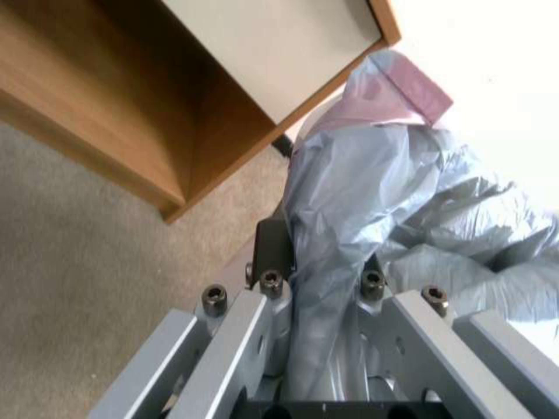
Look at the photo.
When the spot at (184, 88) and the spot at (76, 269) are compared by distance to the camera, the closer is the spot at (76, 269).
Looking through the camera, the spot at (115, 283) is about 17.0 inches away.
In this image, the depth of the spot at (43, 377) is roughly 13.3 inches.
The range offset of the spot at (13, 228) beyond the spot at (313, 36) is 2.6 inches.
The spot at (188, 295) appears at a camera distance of 20.7 inches.
